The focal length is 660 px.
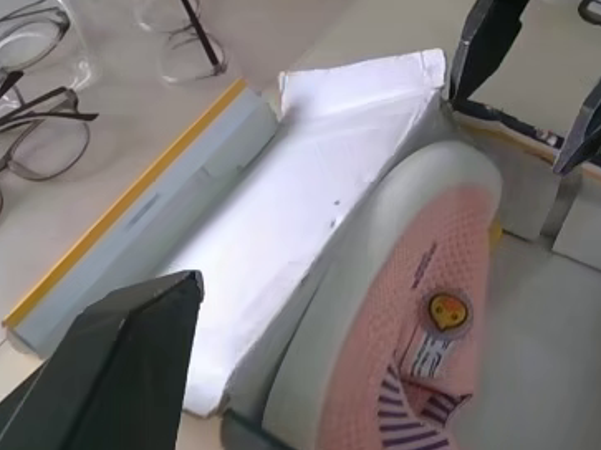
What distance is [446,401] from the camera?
26.3 centimetres

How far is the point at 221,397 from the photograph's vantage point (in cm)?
23.2

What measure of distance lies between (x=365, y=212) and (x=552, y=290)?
0.107 meters

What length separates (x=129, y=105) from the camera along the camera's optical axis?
1.400 ft

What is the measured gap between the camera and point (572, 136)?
236 millimetres

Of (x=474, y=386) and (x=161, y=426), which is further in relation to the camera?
(x=474, y=386)

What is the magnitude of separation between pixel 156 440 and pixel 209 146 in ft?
0.908

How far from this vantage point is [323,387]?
0.804 ft

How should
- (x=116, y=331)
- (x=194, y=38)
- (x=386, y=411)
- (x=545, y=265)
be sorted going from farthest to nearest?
(x=194, y=38) → (x=545, y=265) → (x=386, y=411) → (x=116, y=331)

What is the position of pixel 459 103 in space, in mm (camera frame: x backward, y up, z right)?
(-296, 56, 73)

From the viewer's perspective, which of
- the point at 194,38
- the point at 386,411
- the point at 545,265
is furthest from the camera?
the point at 194,38

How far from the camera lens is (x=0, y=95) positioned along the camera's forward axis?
1.434ft

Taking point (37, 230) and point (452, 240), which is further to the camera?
point (37, 230)

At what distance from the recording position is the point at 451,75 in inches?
11.34

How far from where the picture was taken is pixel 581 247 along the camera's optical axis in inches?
12.06

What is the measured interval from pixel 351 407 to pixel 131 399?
18.1 centimetres

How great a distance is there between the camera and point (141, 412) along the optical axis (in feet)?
0.254

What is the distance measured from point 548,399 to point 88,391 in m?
0.255

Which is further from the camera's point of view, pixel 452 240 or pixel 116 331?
pixel 452 240

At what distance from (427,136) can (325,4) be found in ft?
0.683

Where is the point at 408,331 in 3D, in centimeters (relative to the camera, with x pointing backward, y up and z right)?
(-26.2, -4.4, 4.4)

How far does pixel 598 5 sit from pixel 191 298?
0.234 metres

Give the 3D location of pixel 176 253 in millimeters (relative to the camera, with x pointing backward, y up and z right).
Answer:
(-334, -15, -61)
